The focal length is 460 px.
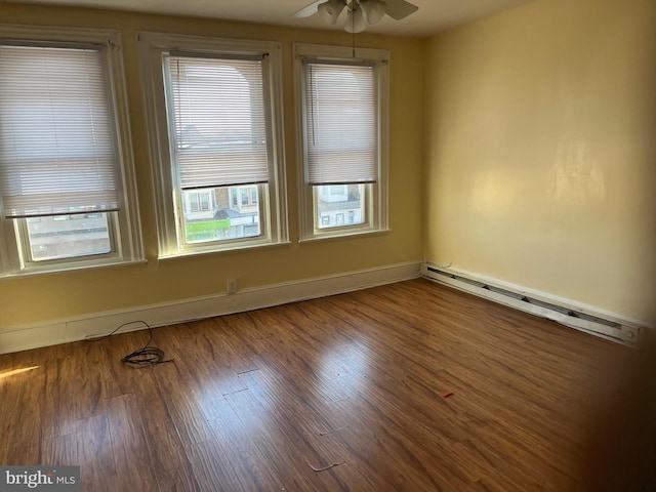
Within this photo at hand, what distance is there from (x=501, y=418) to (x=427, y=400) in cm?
39

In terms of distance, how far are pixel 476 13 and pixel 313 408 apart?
129 inches

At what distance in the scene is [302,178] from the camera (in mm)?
4121

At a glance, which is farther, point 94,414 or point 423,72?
point 423,72

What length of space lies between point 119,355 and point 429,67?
12.4 ft

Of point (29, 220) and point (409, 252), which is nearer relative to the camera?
point (29, 220)

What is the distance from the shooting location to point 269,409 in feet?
8.27

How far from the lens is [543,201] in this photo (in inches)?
140

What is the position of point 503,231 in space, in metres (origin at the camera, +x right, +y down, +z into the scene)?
(1.53, -0.13, 3.96)

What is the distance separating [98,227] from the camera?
3496 millimetres

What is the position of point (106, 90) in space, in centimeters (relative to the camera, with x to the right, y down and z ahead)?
(-162, -113, 332)

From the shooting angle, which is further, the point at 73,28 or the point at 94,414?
the point at 73,28

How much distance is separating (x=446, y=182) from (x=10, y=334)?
153 inches

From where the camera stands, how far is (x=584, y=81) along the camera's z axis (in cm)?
314

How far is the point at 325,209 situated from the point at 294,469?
8.92 feet

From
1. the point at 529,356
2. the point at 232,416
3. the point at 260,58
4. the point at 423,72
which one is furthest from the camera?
the point at 423,72

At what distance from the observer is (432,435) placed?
2246mm

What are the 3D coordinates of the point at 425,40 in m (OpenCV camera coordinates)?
(0.96, -2.02, 4.49)

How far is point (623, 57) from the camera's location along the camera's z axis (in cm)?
290

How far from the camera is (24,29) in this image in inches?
119

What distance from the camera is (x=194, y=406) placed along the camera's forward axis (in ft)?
8.43

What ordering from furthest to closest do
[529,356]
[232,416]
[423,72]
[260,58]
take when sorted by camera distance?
[423,72] → [260,58] → [529,356] → [232,416]

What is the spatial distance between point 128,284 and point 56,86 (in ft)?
4.96
